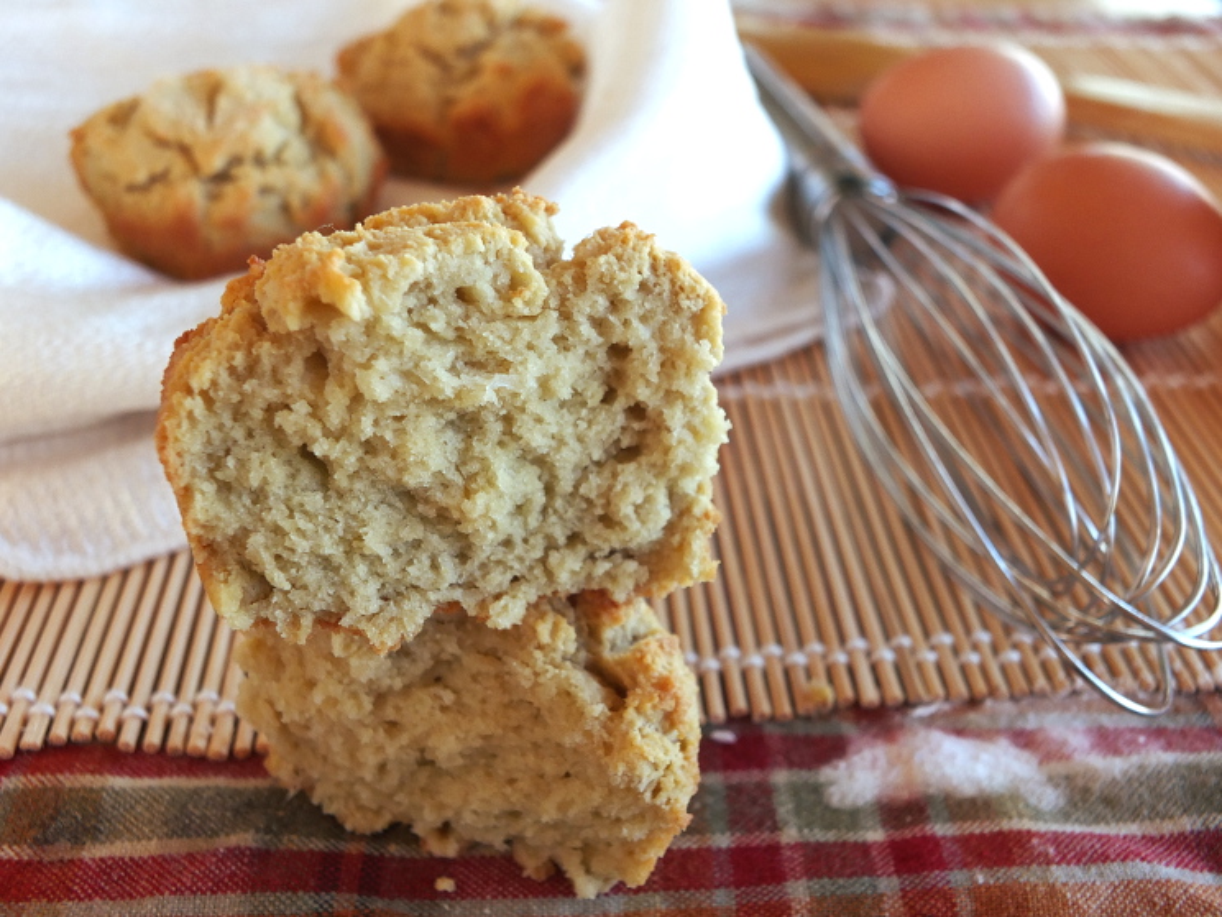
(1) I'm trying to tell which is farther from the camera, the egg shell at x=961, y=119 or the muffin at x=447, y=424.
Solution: The egg shell
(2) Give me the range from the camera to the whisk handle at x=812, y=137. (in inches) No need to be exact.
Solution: 13 in
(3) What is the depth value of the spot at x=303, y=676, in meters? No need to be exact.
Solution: 0.21 m
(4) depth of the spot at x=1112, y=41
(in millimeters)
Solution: 410 mm
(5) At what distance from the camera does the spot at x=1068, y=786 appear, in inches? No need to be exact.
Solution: 9 in
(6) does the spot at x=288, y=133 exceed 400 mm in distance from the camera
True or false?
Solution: False
